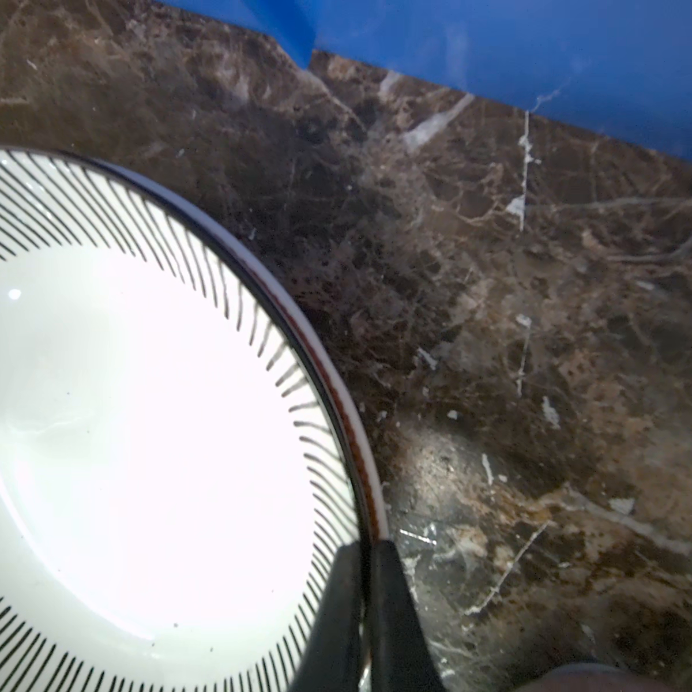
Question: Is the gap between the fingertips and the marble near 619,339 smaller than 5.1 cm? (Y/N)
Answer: N

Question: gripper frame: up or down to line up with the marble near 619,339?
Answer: up

